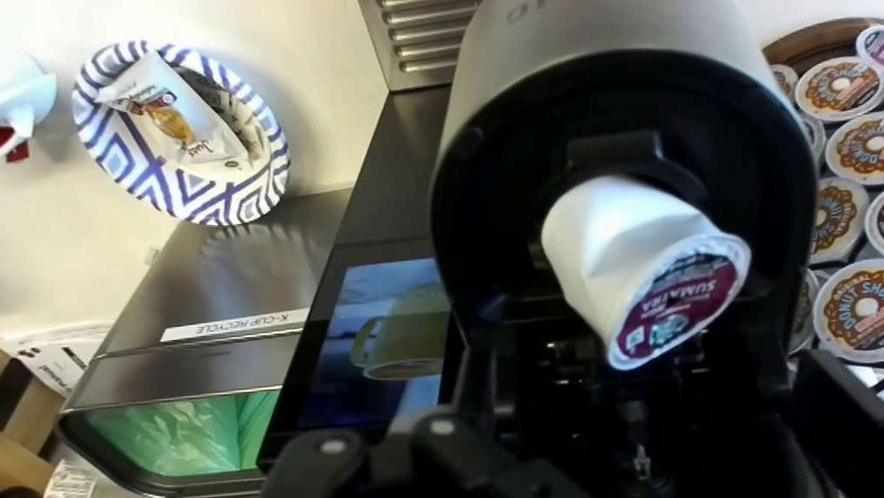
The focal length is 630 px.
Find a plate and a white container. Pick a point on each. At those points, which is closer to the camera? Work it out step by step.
Plate: pixel (211, 200), depth ≈ 53.3 cm
White container: pixel (649, 267), depth ≈ 16.1 cm
Compare the depths: 16.1 < 53.3
Answer: white container
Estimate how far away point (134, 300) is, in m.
0.495
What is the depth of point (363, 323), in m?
0.284
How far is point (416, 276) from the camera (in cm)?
29.8
